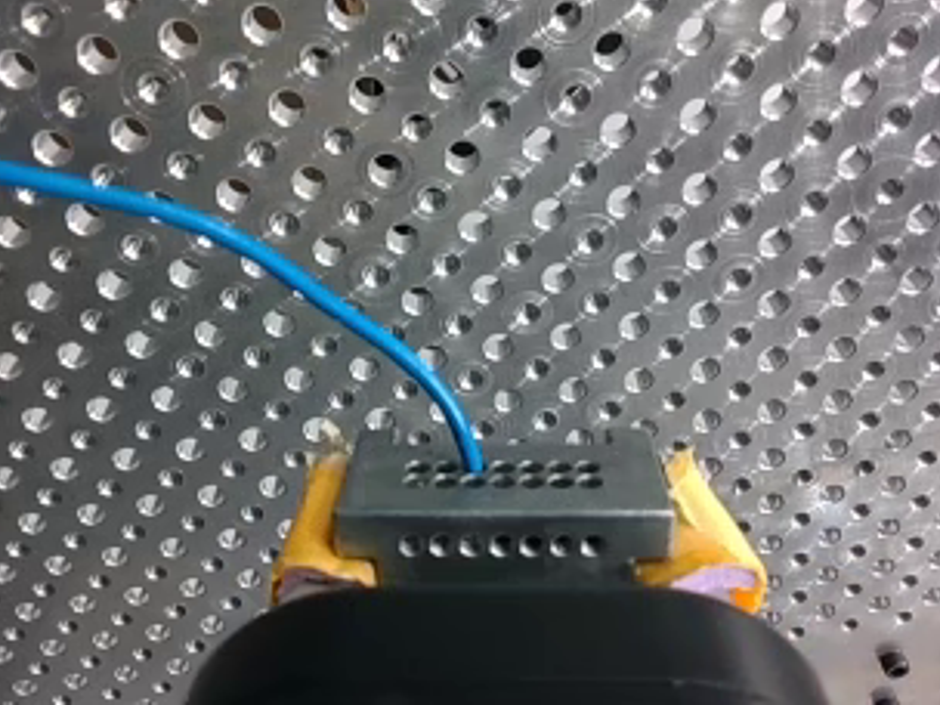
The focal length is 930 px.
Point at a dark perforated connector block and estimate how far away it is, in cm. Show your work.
Pixel: (548, 524)
Endpoints: (338, 510), (668, 506)
Apparent size = sqrt((668 - 338)**2 + (510 - 506)**2) = 330 px
Real size ~ 4.0 cm
Distance = focal length * real size / apparent size = 930 * 4.0 / 330 = 11.3 cm
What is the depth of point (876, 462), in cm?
30.6
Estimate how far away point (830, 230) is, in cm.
25.5
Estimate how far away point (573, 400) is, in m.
0.29
